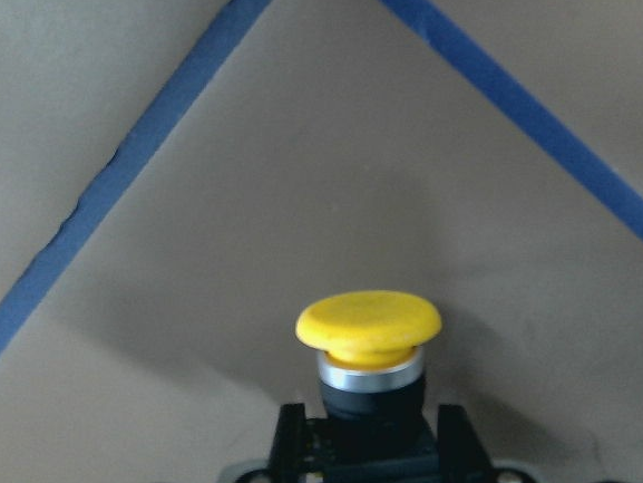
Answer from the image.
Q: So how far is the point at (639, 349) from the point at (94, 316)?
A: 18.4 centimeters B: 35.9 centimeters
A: A: 18.4 centimeters
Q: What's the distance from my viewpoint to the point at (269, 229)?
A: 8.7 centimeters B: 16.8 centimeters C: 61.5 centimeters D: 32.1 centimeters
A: B: 16.8 centimeters
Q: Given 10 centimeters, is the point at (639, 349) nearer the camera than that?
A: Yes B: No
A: B: No
